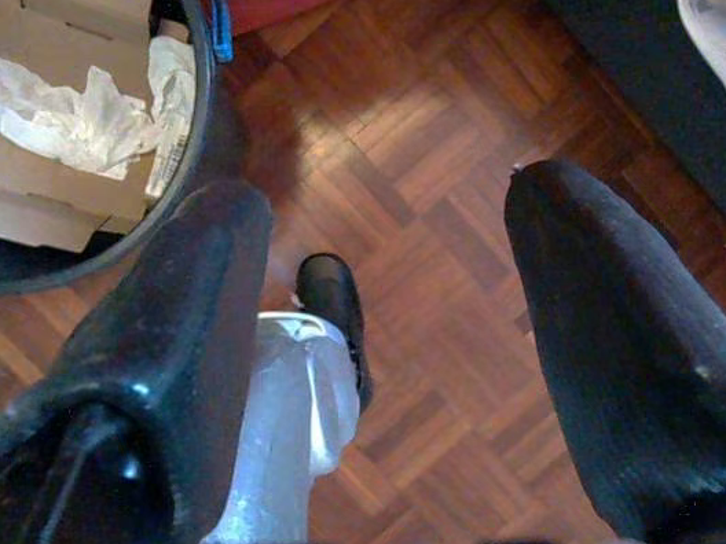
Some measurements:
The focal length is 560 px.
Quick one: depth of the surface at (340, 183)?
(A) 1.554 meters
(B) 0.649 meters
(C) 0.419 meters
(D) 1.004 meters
B
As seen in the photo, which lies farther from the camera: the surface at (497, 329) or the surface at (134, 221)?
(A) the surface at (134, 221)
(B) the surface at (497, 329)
B
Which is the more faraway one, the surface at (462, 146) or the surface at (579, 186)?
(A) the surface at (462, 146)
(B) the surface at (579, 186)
A
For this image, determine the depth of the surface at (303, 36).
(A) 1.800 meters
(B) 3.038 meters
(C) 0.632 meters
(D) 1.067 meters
C
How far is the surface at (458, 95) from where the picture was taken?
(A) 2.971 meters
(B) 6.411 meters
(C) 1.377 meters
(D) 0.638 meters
D
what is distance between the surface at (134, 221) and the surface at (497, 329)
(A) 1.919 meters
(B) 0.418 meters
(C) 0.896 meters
B
